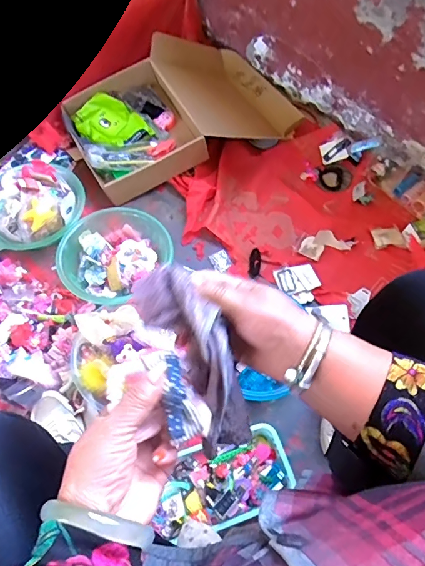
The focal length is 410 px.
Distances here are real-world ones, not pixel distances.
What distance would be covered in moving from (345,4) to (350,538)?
1.10 m

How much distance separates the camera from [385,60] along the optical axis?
38.13 inches

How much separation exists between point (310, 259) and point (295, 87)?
58.3 cm

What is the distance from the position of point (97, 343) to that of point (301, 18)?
0.96 metres

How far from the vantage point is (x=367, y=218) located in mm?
1032

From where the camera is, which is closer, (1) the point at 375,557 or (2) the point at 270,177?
(1) the point at 375,557

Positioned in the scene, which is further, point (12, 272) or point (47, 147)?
point (47, 147)

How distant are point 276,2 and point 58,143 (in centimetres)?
68.4

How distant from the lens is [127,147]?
3.432ft

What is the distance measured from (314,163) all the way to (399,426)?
92.4cm

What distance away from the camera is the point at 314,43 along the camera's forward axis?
1.08m

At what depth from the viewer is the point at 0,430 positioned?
35.2 centimetres

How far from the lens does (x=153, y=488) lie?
12.05 inches

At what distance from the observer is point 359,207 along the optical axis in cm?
104.2

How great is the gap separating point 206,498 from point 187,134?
2.924 ft

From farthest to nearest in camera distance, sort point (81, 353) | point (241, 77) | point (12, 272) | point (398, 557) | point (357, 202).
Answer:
point (241, 77)
point (357, 202)
point (12, 272)
point (81, 353)
point (398, 557)

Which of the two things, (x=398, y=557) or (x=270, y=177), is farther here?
(x=270, y=177)

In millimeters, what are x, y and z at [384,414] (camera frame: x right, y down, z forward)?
(125, 96, 301)

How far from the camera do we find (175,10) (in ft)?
3.99

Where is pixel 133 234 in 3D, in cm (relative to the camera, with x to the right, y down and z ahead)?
(-18.1, -11.1, 94.7)

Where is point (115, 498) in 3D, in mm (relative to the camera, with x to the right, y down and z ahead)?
(-63, 139, 268)

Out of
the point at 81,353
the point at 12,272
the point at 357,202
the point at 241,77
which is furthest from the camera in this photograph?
the point at 241,77

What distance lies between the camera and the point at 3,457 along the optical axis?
1.096 feet
